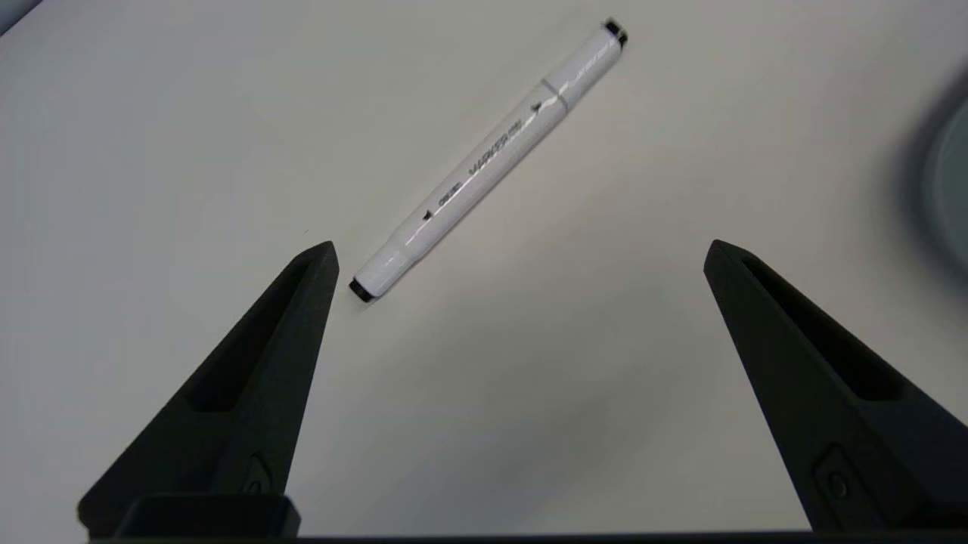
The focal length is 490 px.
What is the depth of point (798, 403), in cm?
8.4
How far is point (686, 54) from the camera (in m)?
0.207
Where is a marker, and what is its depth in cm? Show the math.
Position in the image: (563, 88)
Edges: (359, 296), (621, 27)
Span in the image = sqrt((621 - 359)**2 + (296 - 27)**2) = 376 px
Physical span ~ 15.8 cm
Depth = focal length * physical span / span in the image = 490 * 15.8 / 376 = 20.6 cm
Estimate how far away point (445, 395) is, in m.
0.221
